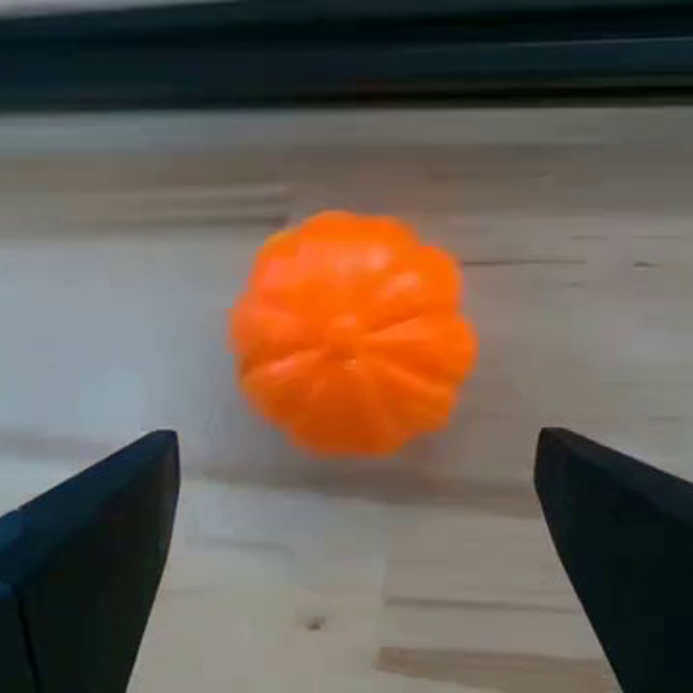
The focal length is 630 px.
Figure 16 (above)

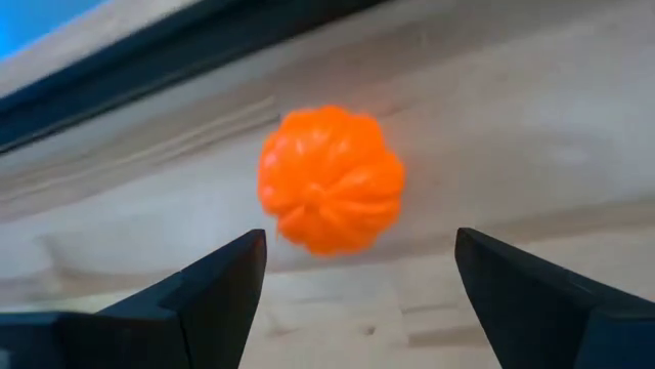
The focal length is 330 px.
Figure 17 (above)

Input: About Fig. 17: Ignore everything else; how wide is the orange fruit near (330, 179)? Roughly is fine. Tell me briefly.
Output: About 5 centimetres, judging by the image.
